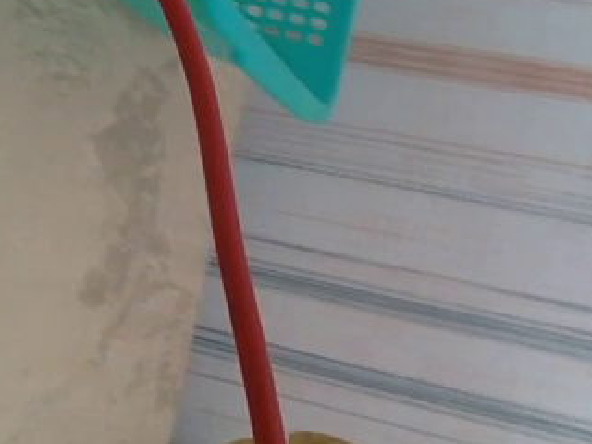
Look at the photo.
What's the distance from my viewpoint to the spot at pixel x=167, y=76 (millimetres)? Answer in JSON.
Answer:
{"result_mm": 457}
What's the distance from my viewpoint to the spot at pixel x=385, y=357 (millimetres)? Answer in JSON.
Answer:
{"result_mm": 663}
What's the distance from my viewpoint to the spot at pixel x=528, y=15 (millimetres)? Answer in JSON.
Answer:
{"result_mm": 653}
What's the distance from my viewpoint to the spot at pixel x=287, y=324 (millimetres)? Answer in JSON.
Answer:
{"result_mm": 679}
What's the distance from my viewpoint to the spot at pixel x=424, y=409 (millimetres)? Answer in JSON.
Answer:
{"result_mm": 655}
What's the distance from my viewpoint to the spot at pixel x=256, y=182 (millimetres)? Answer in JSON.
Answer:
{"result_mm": 691}
